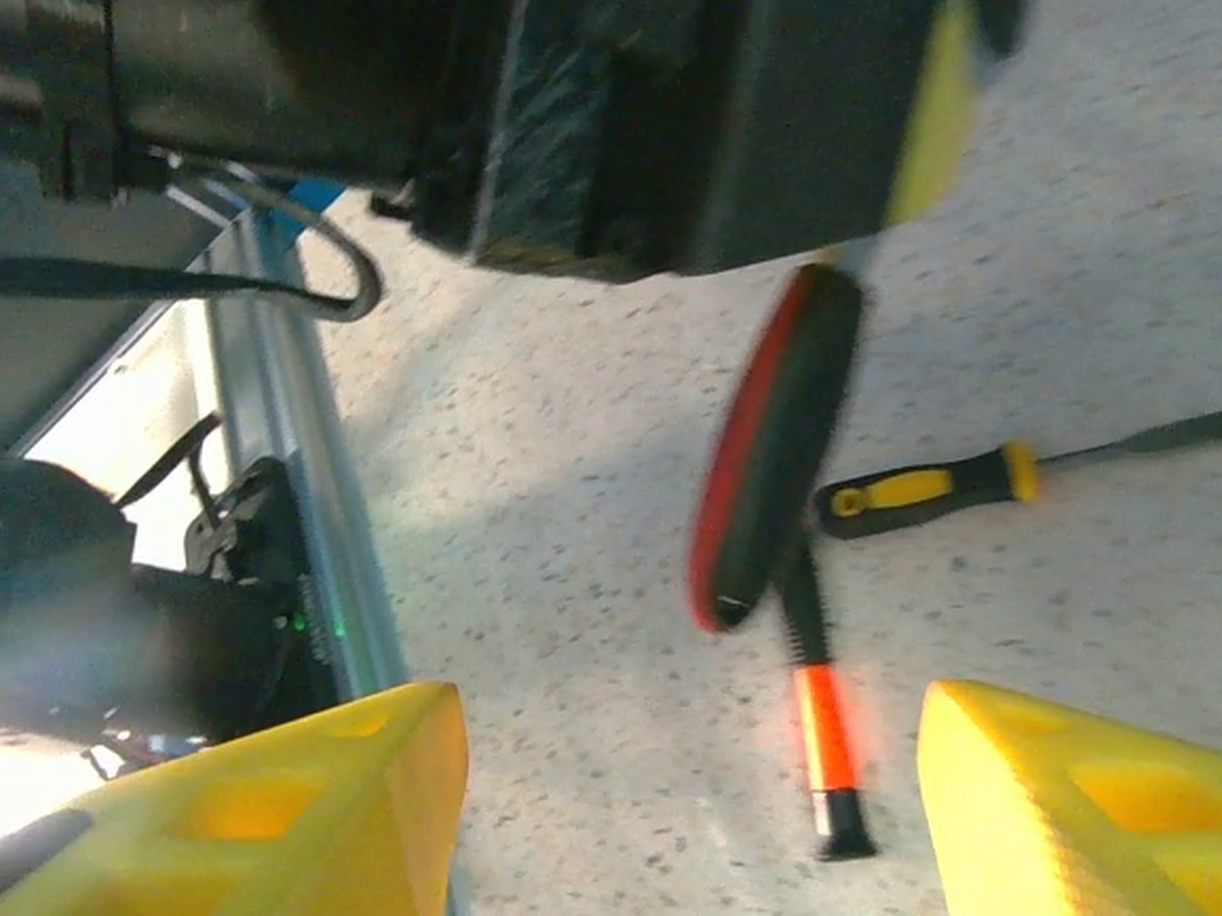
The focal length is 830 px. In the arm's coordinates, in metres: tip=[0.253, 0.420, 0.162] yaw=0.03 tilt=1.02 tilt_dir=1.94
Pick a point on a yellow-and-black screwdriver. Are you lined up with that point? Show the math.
Yellow-and-black screwdriver: pixel (929, 490)
Spot straight below the gripper: (965, 784)
Error right in the picture ≈ 0.004 m
Error up in the picture ≈ 0.074 m
Picture right, in the arm's axes = (cos(yaw), sin(yaw)) = (cos(0.03), sin(0.03)) = (1.000, 0.030)
Picture up, in the arm's axes = (-sin(yaw), cos(yaw)) = (-0.030, 1.000)
Move = error right × picture right + error up × picture up = 0.004 × (1.000, 0.030) + 0.074 × (-0.030, 1.000) = (0.002, 0.074) m
Goal = tip + move = (0.253, 0.420) + (0.002, 0.074) = (0.255, 0.494) m
Length of the move = √(0.002² + 0.074²) = 0.074 m
Lined up (within 0.02 m)? 0.074 ≥ 0.02, so no
